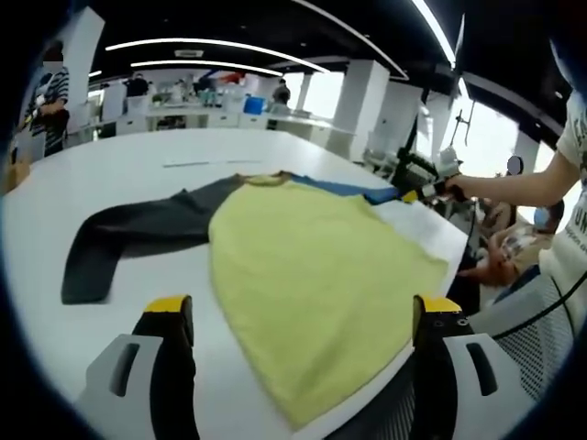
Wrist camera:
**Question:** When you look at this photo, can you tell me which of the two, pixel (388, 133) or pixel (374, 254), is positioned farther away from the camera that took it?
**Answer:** pixel (388, 133)

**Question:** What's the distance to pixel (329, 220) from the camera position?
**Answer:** 13.6in

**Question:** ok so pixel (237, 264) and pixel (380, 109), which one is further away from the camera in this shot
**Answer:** pixel (380, 109)

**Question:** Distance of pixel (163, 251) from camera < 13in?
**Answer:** yes

